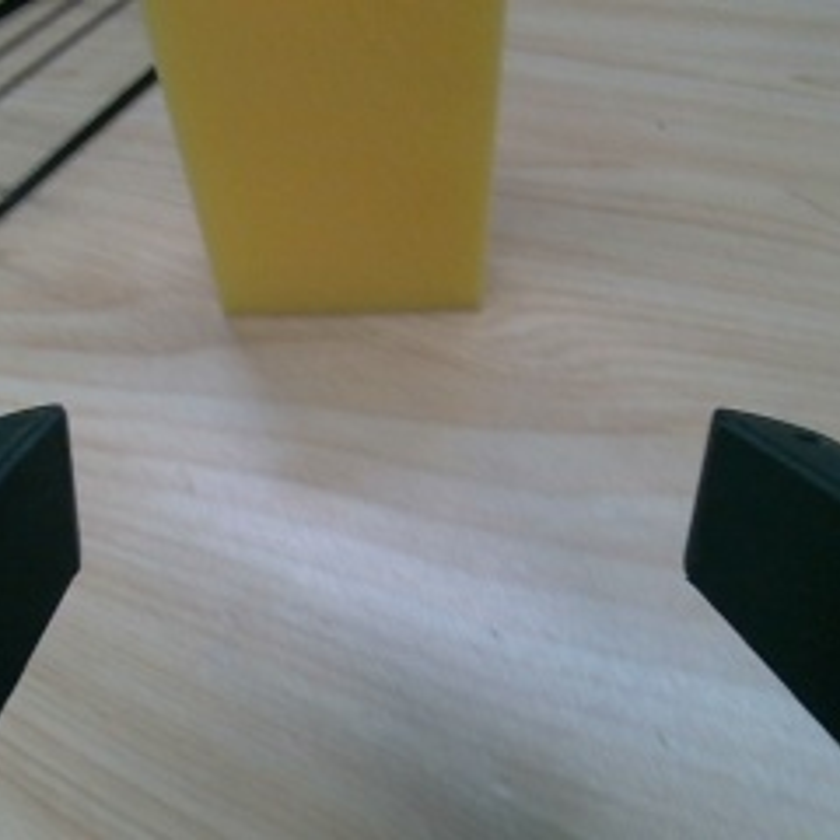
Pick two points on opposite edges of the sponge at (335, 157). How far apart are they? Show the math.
Actual size ≈ 6.7 cm
Edges: (183, 157), (491, 157)
Size in pixels = 491 - 183 = 308 px
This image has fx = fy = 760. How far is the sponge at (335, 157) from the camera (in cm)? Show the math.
Distance from the camera = focal length × actual size / size in pixels = 760 × 6.7 / 308 = 16.5 cm
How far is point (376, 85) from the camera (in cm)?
15.1
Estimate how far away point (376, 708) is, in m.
0.144
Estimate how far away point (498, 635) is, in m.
0.150
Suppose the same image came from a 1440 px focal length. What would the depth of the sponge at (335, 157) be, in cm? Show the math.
Distance from the camera = focal length × actual size / size in pixels = 1440 × 6.7 / 308 = 31.3 cm
